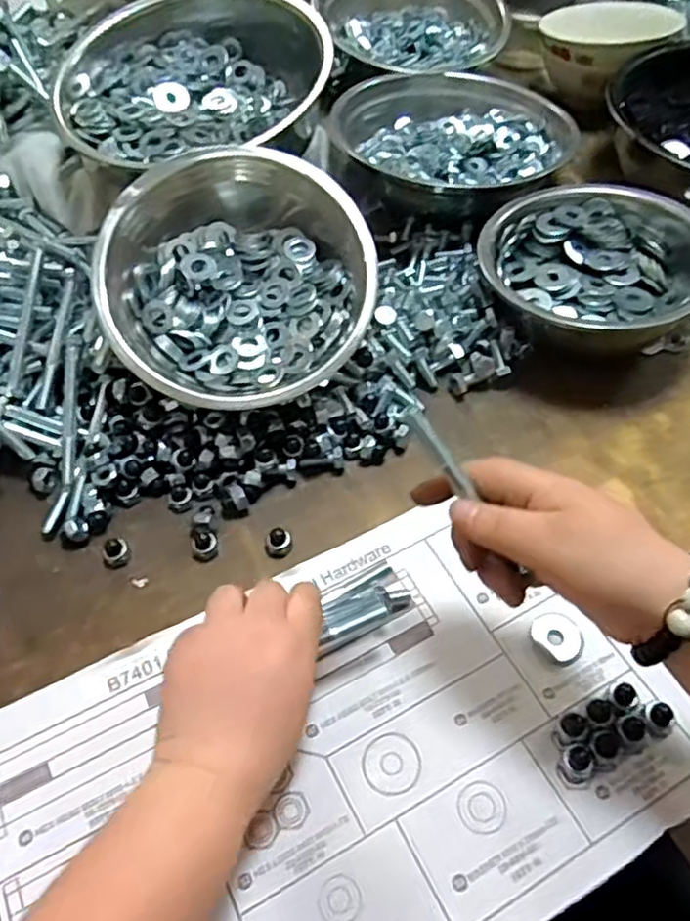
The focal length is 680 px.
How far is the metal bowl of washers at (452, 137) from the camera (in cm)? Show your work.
Opposite edges: (329, 151), (580, 139)
True size ≈ 23.5 cm
Size in pixels = √((580 - 329)² + (151 - 139)²) = 251 px
Distance = focal length · true size / size in pixels = 680 · 23.5 / 251 = 63.7 cm
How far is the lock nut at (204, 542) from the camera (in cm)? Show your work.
Opposite edges: (203, 526), (203, 563)
True size ≈ 2.4 cm
Size in pixels = 563 - 526 = 37 px
Distance = focal length · true size / size in pixels = 680 · 2.4 / 37 = 44.1 cm
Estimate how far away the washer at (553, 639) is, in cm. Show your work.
Opposite edges: (535, 618), (578, 659)
True size ≈ 3.5 cm
Size in pixels = √((578 - 535)² + (659 - 618)²) = 59 px
Distance = focal length · true size / size in pixels = 680 · 3.5 / 59 = 40.3 cm
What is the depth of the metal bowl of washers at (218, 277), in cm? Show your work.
Opposite edges: (90, 277), (378, 277)
True size ≈ 20.7 cm
Size in pixels = 378 - 90 = 288 px
Distance = focal length · true size / size in pixels = 680 · 20.7 / 288 = 48.9 cm
